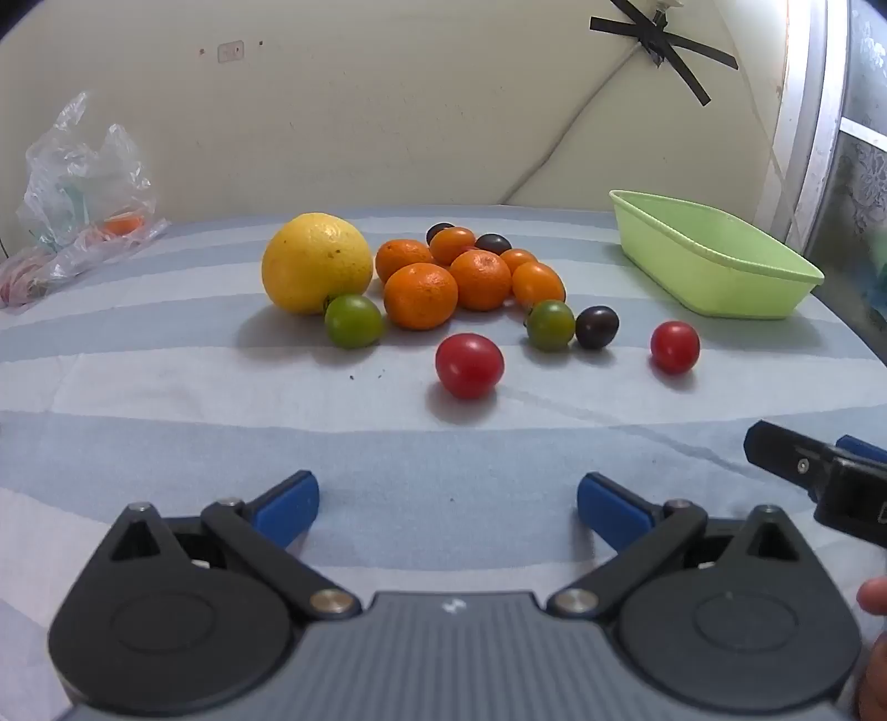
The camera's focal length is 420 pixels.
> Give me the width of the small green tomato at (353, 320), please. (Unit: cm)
3.0 centimeters
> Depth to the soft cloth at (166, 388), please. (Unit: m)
0.187 meters
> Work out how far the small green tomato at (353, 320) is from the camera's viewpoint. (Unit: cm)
20.4 centimeters
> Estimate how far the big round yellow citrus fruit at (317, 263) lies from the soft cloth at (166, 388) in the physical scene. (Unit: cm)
10.9 centimeters
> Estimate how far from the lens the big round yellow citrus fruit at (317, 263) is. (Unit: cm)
20.5 centimeters
